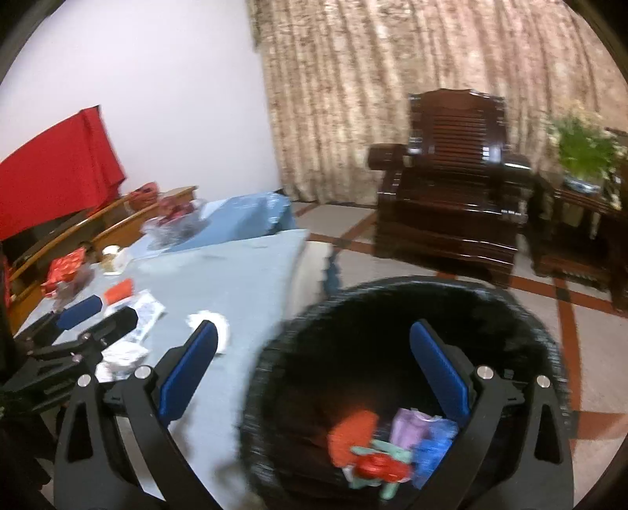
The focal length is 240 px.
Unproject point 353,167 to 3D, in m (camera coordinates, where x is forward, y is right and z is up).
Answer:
(2.059, 0.345, 0.806)

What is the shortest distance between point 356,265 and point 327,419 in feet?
3.50

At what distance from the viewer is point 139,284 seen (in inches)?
19.38

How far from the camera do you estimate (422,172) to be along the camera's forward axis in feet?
4.69

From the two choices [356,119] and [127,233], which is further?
[356,119]

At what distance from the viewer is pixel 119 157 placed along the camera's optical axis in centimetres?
122.9

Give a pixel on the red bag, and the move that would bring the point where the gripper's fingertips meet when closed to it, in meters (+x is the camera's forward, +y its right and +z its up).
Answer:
(353, 432), offset (0.174, 0.060, -0.241)

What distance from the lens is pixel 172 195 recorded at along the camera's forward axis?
53.58 inches

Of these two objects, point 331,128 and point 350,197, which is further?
point 350,197

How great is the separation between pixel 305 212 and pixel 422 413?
81.56 inches

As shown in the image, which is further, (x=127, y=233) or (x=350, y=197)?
(x=350, y=197)

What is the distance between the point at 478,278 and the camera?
1.00 m

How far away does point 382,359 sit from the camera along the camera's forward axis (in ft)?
1.11

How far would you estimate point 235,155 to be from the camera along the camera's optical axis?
2.10m

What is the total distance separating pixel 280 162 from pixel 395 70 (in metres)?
1.57

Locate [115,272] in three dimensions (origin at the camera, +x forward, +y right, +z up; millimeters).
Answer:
(571, -638, -50)

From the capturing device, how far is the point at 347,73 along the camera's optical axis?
1609 mm

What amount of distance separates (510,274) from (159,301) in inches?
51.13

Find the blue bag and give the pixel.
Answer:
(436, 443)
